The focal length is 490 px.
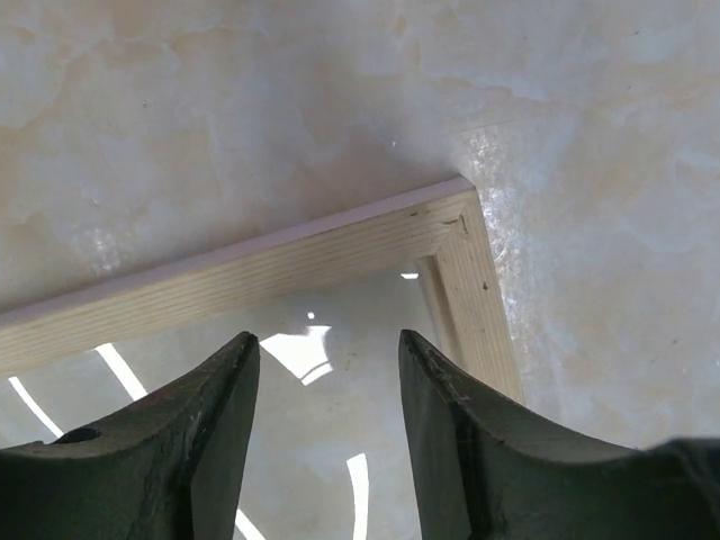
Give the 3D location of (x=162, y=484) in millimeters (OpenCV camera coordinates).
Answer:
(-28, 30, 66)

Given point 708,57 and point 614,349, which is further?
point 614,349

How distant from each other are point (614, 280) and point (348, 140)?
0.096 m

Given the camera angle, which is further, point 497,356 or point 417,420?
point 497,356

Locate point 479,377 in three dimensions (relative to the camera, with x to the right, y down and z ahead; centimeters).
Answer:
(3.6, 3.2, 14.7)

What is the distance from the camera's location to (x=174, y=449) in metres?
0.072

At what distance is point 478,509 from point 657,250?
12.1 cm

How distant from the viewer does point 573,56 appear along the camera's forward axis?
138mm

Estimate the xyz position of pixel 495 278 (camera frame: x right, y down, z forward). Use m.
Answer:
(0.038, 0.002, 0.137)

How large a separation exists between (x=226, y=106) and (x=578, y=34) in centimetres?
10.1

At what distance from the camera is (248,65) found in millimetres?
139

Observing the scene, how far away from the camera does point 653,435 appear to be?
0.176 metres

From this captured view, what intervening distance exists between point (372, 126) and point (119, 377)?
0.126 meters

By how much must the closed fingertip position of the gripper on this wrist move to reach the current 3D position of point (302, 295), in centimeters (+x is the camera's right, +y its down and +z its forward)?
(-1.0, -1.3, 1.3)

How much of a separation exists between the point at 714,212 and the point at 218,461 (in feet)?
0.515

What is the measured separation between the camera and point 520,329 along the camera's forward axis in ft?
0.538

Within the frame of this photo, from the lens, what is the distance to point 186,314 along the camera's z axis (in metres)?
0.142

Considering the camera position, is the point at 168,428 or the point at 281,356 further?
the point at 281,356

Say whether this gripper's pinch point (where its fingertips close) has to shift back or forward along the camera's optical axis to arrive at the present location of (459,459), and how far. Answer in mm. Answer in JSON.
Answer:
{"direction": "back", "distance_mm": 69}

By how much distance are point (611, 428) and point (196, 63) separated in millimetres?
184

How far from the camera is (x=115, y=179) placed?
15.0 centimetres

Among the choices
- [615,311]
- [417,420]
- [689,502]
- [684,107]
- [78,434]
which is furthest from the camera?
[615,311]

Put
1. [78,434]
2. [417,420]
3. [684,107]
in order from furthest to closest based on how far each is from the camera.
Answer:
[684,107]
[417,420]
[78,434]

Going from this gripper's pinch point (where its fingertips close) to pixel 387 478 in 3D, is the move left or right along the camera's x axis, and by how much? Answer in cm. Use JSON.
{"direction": "right", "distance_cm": 2.0}

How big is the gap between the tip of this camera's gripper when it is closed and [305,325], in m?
0.019

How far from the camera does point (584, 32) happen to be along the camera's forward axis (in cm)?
13.6

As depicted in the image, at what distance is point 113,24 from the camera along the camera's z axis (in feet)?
0.446
